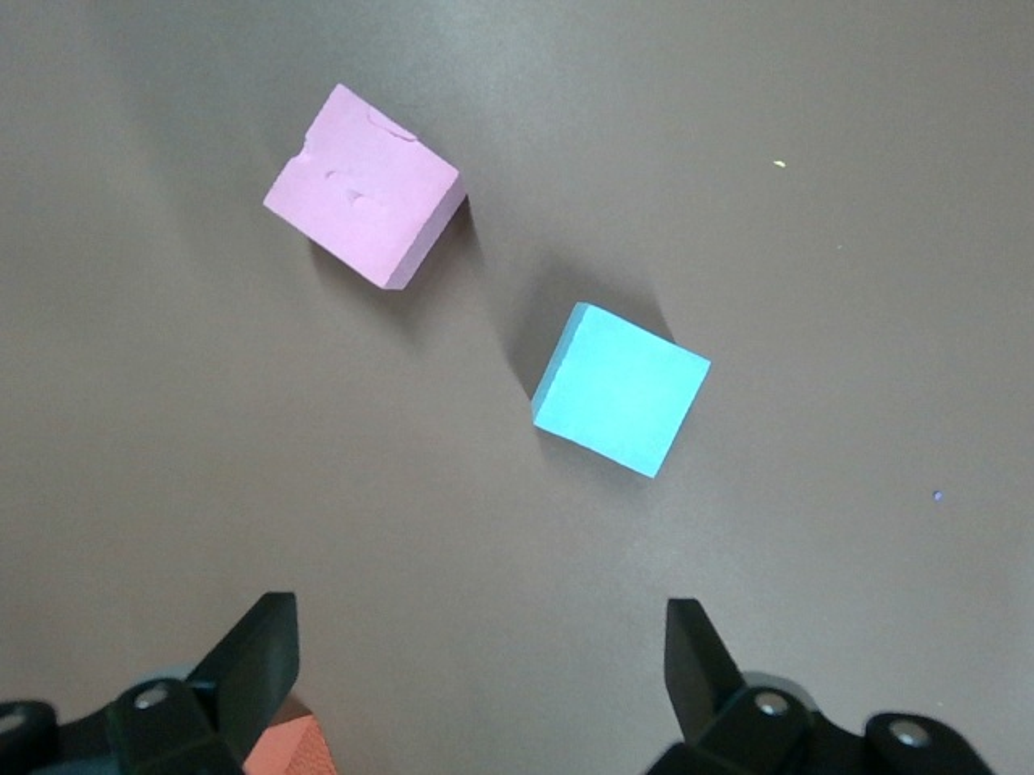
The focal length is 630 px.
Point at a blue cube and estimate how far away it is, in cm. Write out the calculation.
Pixel: (619, 386)
Endpoints: (591, 447), (644, 331)
Apparent size = √((644 − 591)² + (447 − 331)²) = 128 px
Physical size ≈ 5.6 cm
Distance = focal length × physical size / apparent size = 630 × 5.6 / 128 = 27.6 cm
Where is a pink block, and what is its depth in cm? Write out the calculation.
Pixel: (367, 192)
Endpoints: (326, 248), (408, 132)
Apparent size = √((408 − 326)² + (248 − 132)²) = 142 px
Physical size ≈ 6.0 cm
Distance = focal length × physical size / apparent size = 630 × 6.0 / 142 = 26.6 cm
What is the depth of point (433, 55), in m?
0.311
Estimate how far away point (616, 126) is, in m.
0.317
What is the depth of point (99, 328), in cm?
32.9
